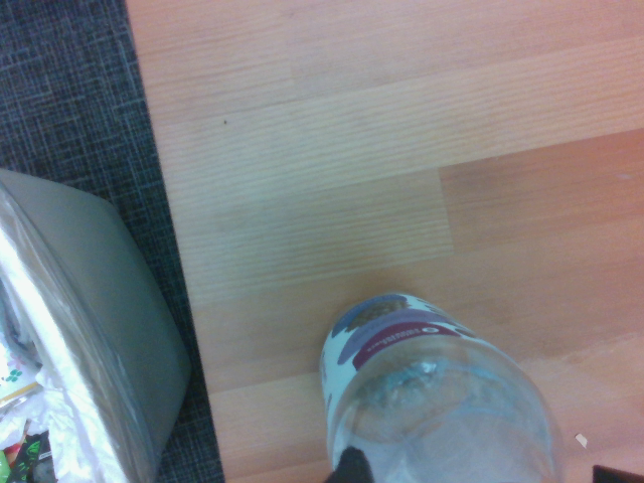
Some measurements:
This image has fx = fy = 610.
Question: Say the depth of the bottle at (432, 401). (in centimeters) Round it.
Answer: Around 16 cm

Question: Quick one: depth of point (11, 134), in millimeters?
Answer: Around 726 mm

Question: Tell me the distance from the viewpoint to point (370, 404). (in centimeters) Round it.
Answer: Around 16 cm

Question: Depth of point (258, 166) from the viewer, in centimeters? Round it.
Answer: Around 30 cm

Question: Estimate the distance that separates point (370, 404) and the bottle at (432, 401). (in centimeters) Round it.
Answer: Around 2 cm

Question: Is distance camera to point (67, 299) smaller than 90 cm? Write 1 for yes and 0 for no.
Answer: 1

